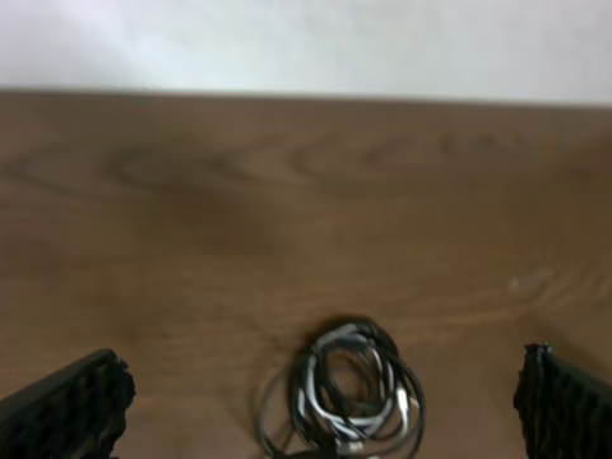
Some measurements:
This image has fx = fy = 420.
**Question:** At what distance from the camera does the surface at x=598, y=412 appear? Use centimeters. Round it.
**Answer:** 7 cm.

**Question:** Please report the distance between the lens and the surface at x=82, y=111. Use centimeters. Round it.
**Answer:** 46 cm.

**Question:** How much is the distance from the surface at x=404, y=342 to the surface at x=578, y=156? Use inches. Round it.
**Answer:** 21 in.

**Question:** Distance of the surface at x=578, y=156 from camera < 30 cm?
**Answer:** Nope.

